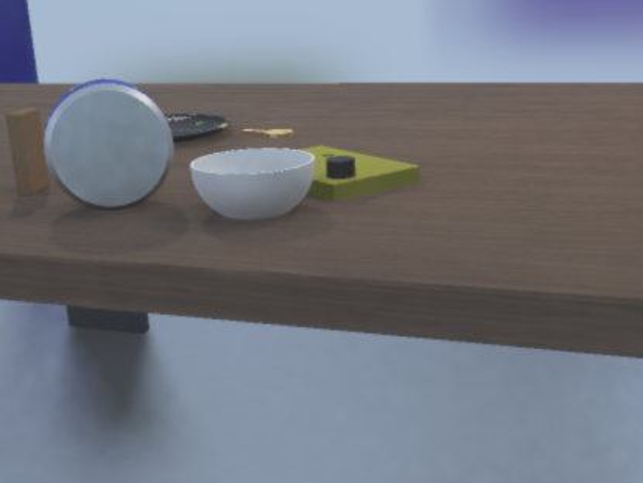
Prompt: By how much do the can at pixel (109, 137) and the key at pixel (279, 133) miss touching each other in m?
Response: about 0.223 m

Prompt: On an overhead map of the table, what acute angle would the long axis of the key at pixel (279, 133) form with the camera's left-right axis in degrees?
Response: about 23 degrees

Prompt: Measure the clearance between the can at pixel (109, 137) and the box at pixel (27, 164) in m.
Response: about 0.047 m

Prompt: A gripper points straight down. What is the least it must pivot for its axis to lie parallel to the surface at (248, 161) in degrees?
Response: about 8 degrees

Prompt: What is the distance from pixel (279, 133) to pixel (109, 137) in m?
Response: about 0.279 m

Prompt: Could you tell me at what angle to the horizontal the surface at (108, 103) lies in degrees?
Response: about 90 degrees

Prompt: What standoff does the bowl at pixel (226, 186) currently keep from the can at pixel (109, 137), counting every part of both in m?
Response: about 0.020 m

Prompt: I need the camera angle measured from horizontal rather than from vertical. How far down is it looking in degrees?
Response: about 16 degrees

